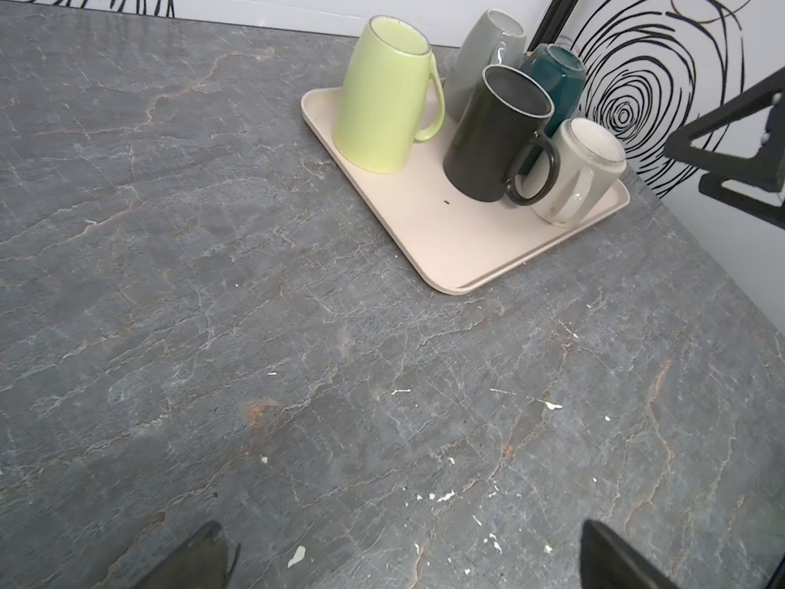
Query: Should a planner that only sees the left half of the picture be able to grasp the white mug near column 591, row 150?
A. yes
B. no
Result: B.
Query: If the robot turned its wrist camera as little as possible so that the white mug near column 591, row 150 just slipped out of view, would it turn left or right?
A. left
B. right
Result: A.
